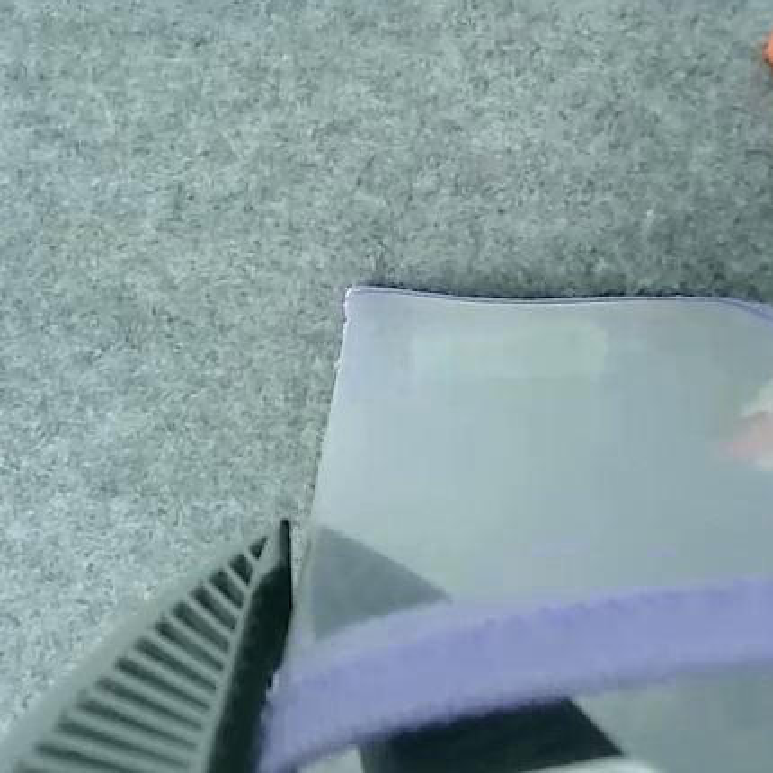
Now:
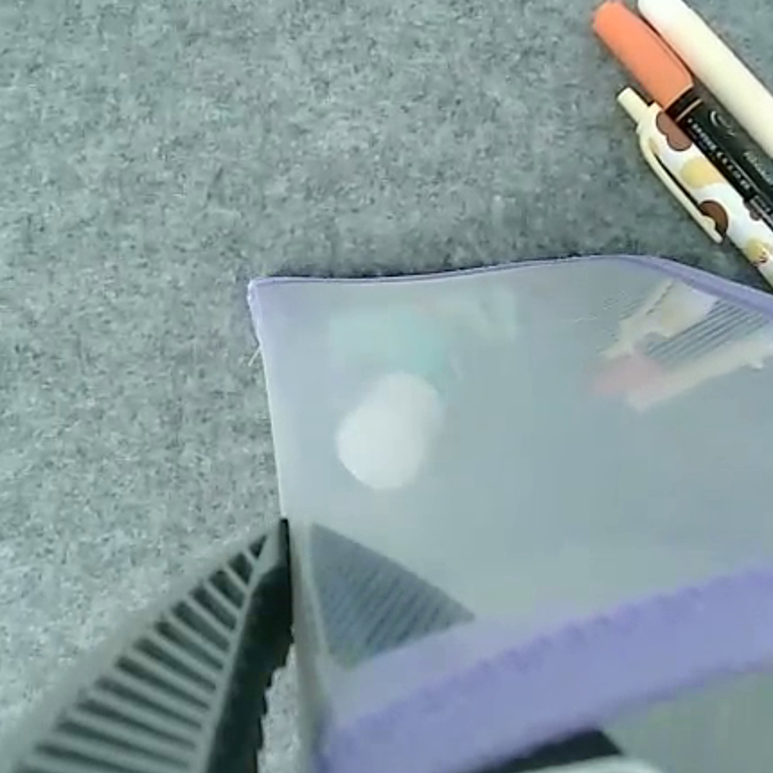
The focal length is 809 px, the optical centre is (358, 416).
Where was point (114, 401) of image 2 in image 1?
[242, 372]
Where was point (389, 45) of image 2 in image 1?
[553, 51]
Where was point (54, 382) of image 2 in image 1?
[186, 347]
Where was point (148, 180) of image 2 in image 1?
[299, 161]
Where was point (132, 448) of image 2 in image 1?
[254, 420]
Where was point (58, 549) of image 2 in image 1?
[171, 510]
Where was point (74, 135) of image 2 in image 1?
[232, 110]
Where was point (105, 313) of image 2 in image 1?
[242, 286]
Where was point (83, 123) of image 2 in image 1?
[242, 99]
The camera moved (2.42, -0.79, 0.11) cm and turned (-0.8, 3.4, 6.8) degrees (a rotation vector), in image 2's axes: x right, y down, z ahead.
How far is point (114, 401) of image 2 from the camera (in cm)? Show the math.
Same point in image 1: (242, 372)
Lens distortion: small
Without the rotation = (242, 372) rotated by (0.8, -3.4, -6.8) degrees = (187, 377)
Shift in x = 187 - 114 = 73 px
Pixels from centre = 187 - 358 = -171 px
Depth = (focal length * move right - pixels from centre * move ahead) / shift = (809 * 2.42 - (-171) * 0.11) / 73 = (1957.78 - (-18.81)) / 73 = 1976.59 / 73 = 27.1 cm
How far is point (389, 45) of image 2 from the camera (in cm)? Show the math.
Same point in image 1: (553, 51)
Lens distortion: small
Without the rotation = (553, 51) rotated by (0.8, -3.4, -6.8) degrees = (459, 24)
Shift in x = 459 - 389 = 70 px
Pixels from centre = 459 - 358 = 101 px
Depth = (focal length * move right - pixels from centre * move ahead) / shift = (809 * 2.42 - 101 * 0.11) / 70 = (1957.78 - 11.11) / 70 = 1946.67 / 70 = 27.8 cm
